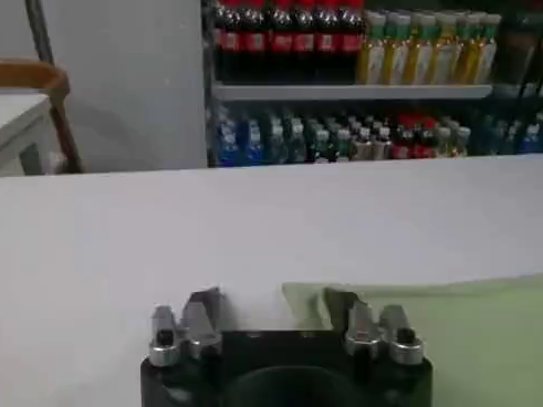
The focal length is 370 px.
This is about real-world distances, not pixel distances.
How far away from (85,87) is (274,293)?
1618mm

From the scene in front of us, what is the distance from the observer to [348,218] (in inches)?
12.49

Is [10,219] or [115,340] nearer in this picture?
[115,340]

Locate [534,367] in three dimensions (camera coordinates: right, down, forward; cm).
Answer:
(13.6, 8.5, 19.4)

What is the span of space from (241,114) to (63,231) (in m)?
1.086

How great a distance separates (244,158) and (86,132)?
89.5cm

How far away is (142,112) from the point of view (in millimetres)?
1609

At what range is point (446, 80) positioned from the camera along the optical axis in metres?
1.183

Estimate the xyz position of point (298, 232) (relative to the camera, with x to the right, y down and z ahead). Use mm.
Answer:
(21, 24, 295)

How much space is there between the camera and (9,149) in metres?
0.557

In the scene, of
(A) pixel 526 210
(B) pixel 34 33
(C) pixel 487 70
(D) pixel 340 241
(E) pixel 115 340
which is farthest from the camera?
(B) pixel 34 33

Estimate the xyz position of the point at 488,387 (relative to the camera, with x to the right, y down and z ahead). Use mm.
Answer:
(106, 90, 182)

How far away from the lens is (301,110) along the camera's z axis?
1354 mm

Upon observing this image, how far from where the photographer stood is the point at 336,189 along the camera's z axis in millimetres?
365

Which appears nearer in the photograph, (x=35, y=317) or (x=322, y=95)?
(x=35, y=317)

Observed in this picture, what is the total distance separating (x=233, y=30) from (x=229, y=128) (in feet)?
1.038

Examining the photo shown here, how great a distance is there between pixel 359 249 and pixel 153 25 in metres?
1.489

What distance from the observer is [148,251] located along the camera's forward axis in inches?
10.40

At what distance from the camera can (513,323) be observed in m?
0.221

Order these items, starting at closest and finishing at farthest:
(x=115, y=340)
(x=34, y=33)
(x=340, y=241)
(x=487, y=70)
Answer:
(x=115, y=340), (x=340, y=241), (x=487, y=70), (x=34, y=33)

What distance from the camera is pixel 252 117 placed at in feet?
4.198

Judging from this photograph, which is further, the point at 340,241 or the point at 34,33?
the point at 34,33

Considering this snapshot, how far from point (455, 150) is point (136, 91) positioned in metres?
1.289
